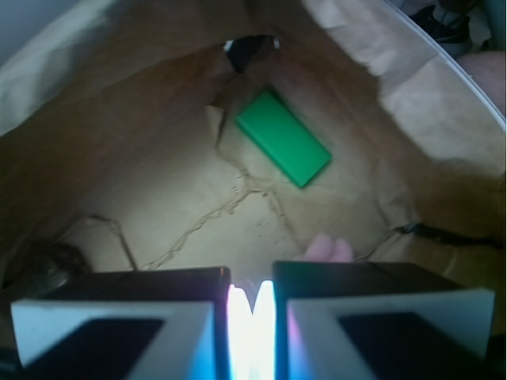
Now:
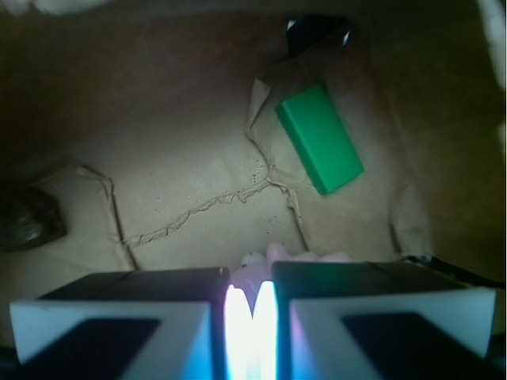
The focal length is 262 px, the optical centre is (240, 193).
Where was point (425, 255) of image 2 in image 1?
[411, 223]
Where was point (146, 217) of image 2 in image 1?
[151, 246]
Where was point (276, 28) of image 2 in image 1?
[215, 54]
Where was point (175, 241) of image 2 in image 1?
[180, 261]
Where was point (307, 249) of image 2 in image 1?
[298, 244]
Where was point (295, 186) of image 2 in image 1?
[272, 188]
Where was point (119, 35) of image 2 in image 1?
[81, 109]
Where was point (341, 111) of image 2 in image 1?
[297, 107]
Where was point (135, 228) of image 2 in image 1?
[145, 257]
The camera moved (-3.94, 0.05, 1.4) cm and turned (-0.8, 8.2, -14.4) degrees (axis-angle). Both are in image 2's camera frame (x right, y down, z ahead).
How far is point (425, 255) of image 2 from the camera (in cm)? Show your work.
In image 1: (411, 223)
Lens distortion: too large to triangulate
Estimated depth ≈ 15.3 cm
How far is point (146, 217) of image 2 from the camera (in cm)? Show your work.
In image 1: (151, 246)
Lens distortion: small
Without the rotation = (151, 246) rotated by (0.8, -8.2, 14.4) degrees = (96, 215)
Shift in x = 96 − 146 = -50 px
Pixels from centre = 96 − 240 = -144 px
Depth = (focal length × move right − pixels from centre × move ahead) / shift = (262 × (-3.94) − (-144) × 1.4) / (-50) = (-1032.28 − (-201.6)) / (-50) = -830.68 / (-50) = 16.6 cm
